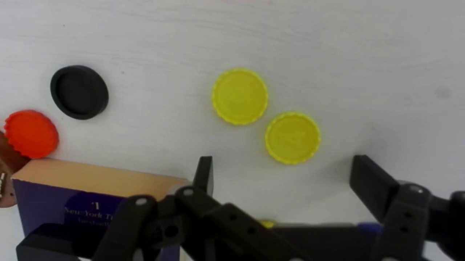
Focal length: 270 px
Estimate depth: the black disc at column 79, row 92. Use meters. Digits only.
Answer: 0.157
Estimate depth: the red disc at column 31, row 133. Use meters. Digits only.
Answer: 0.170
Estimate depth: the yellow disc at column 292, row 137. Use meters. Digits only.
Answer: 0.152
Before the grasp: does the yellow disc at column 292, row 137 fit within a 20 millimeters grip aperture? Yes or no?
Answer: No.
